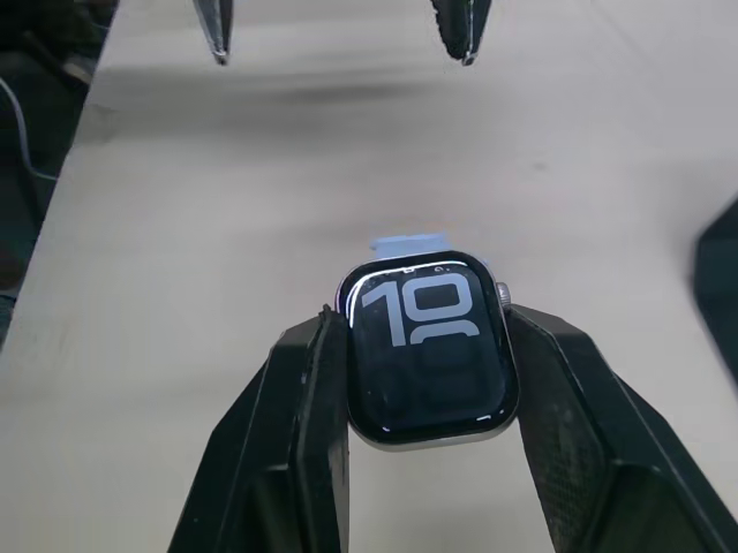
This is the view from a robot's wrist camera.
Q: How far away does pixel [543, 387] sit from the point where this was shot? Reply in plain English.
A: The camera sees pixel [543, 387] at a depth of 7.6 cm.
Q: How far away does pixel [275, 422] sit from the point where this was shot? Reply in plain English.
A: The camera sees pixel [275, 422] at a depth of 6.2 cm.
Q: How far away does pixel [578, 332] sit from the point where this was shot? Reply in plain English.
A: The camera sees pixel [578, 332] at a depth of 7.8 cm.
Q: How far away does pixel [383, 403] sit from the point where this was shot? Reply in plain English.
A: The camera sees pixel [383, 403] at a depth of 8.8 cm.
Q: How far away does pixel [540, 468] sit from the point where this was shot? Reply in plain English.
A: The camera sees pixel [540, 468] at a depth of 7.9 cm.
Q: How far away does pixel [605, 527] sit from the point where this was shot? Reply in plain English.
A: The camera sees pixel [605, 527] at a depth of 6.1 cm.
